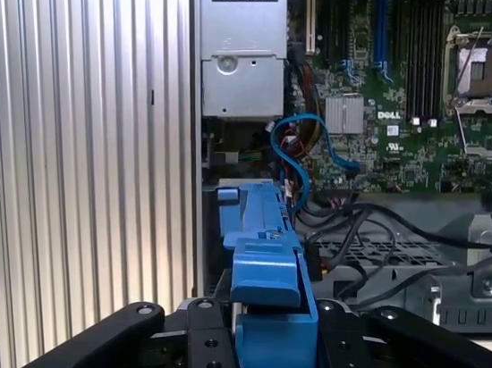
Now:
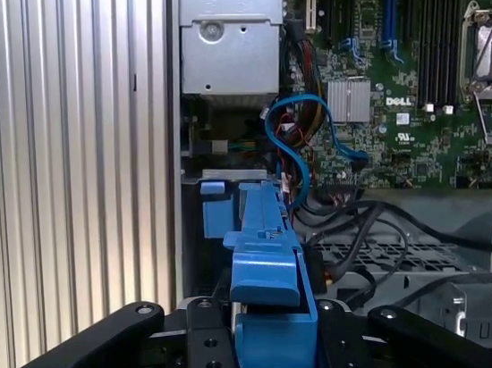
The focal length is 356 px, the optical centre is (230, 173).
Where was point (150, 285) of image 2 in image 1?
[166, 280]
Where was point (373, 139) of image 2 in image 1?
[366, 149]
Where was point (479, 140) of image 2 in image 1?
[461, 150]
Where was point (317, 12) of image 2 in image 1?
[315, 37]
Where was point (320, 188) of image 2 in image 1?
[319, 192]
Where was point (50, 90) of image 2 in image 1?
[76, 105]
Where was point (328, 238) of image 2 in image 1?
[327, 236]
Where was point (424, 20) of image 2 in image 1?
[411, 43]
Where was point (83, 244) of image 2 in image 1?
[106, 242]
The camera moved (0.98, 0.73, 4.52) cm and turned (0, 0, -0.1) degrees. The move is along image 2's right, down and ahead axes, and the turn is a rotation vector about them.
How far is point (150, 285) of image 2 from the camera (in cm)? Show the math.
Same point in image 1: (166, 280)
Lens distortion: small
Corrected for the turn = (166, 280) rotated by (0, 0, 0.1) degrees = (166, 280)
Parallax in x = 166 - 150 = 16 px
Pixels from centre = 166 - 230 = -64 px
Depth = (focal length * move right - pixels from centre * move ahead) / parallax = (356 * 0.98 - (-64) * 4.52) / 16 = (348.88 - (-289.28)) / 16 = 638.16 / 16 = 39.9 cm
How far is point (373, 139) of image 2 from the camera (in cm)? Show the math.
Same point in image 1: (366, 149)
Lens distortion: small
Corrected for the turn = (366, 149) rotated by (0, 0, 0.1) degrees = (366, 149)
Parallax in y = 149 - 139 = 10 px
Pixels from centre = 149 - 173 = -24 px
Depth = (focal length * move down - pixels from centre * move ahead) / parallax = (356 * 0.73 - (-24) * 4.52) / 10 = (259.88 - (-108.48)) / 10 = 368.36 / 10 = 36.8 cm
